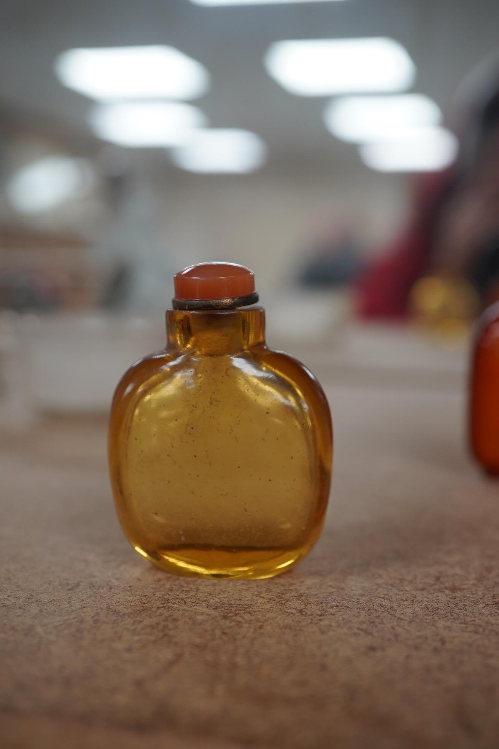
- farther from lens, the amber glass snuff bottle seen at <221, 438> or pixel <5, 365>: Pixel <5, 365>.
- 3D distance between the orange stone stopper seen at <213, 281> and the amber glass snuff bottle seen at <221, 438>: 32 millimeters.
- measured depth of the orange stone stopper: 196 millimeters.
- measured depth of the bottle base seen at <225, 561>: 200 millimeters.
